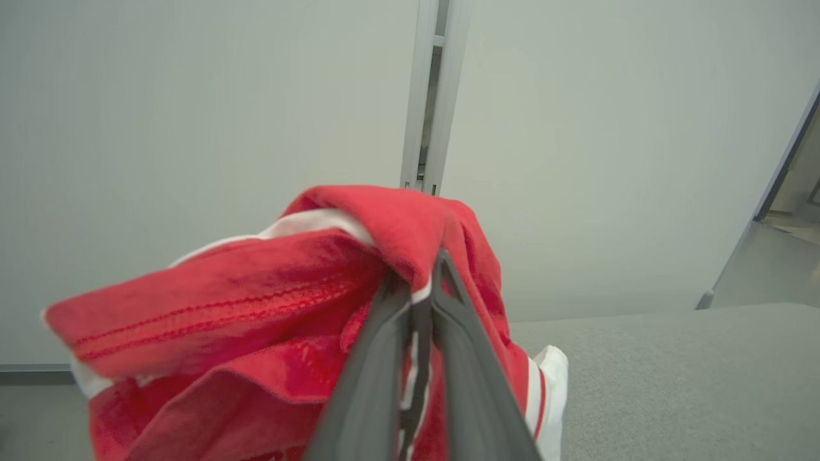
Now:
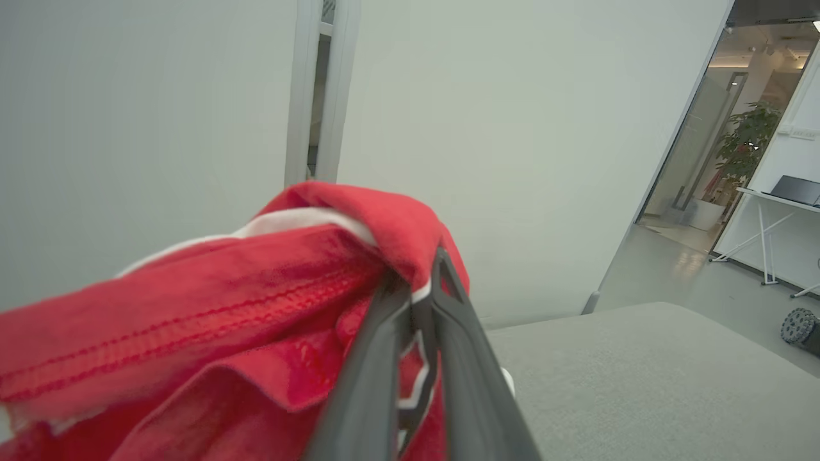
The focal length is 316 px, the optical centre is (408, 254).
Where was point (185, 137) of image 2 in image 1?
[324, 144]
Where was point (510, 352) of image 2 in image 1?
[615, 337]
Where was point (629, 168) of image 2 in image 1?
[751, 155]
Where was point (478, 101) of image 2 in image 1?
[580, 93]
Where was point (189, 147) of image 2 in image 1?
[327, 152]
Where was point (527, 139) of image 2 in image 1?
[632, 128]
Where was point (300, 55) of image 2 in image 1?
[416, 67]
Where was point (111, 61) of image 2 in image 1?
[274, 85]
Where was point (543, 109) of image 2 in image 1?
[650, 96]
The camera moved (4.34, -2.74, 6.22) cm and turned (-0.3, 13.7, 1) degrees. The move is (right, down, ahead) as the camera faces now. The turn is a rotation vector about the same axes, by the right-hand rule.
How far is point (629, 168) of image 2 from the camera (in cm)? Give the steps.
In image 1: (751, 155)
Lens distortion: too large to triangulate
Depth by eye ≈ 82.5 cm
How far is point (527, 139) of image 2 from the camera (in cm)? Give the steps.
In image 1: (632, 128)
Lens distortion: small
Corrected for the turn = (632, 128) rotated by (0.3, -13.7, -1) degrees = (532, 139)
Parallax in x = 532 - 527 = 5 px, too small to triangulate
Depth by eye ≈ 68.0 cm
